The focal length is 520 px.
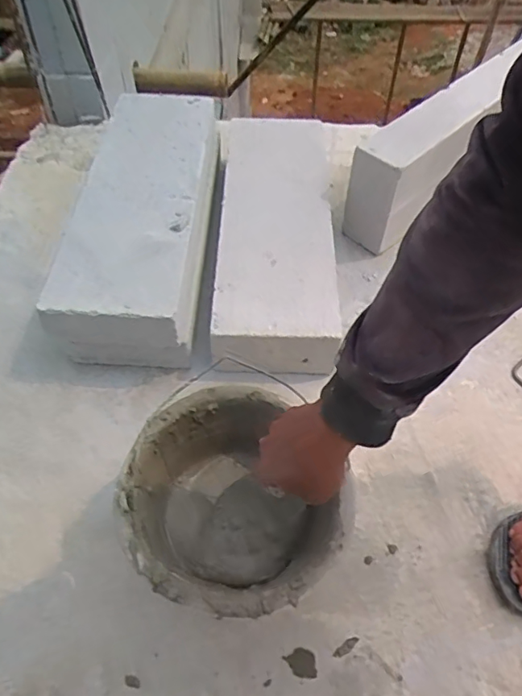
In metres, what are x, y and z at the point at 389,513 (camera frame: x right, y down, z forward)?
(0.176, 0.227, 0.711)

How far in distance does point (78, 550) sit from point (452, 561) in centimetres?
48.7

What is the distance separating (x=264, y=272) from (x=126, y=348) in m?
0.248

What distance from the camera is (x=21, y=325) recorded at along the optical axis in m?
0.885

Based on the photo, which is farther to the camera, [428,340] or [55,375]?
[55,375]

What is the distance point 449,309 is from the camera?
336 mm

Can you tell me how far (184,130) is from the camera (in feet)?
3.144

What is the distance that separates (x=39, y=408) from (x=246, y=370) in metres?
0.322

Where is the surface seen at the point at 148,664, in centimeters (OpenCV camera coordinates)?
(-13.0, 36.5, 59.8)

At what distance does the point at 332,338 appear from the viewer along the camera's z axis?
2.522 feet

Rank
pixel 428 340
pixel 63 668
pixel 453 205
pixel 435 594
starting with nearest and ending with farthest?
pixel 453 205 → pixel 428 340 → pixel 63 668 → pixel 435 594

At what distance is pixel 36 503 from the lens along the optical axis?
70.1 cm

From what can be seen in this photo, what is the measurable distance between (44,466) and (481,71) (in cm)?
103.4

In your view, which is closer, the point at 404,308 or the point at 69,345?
the point at 404,308

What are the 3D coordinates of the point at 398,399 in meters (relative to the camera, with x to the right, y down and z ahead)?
(0.103, 0.039, 0.388)

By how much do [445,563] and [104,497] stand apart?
0.465 metres

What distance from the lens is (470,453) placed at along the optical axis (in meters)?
0.769

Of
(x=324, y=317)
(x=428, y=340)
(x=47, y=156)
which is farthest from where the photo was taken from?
(x=47, y=156)

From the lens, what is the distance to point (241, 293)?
806 mm

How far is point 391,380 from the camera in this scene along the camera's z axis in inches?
14.78

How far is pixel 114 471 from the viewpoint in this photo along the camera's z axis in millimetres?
738

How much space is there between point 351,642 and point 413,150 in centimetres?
75.5

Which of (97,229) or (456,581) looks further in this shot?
(97,229)
